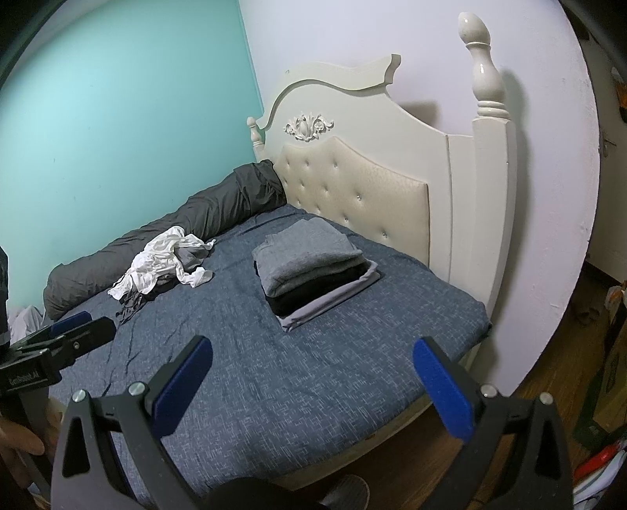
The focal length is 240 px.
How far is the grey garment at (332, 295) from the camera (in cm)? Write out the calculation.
Real span ≈ 25.3 cm
Edge pixels: (282, 327), (376, 268)
Span in the image = √((376 - 282)² + (327 - 268)²) = 111 px
Depth = focal length × real span / span in the image = 240 × 25.3 / 111 = 54.7 cm
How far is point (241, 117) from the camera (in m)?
1.282
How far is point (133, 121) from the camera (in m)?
0.962
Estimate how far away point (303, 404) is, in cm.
35.9
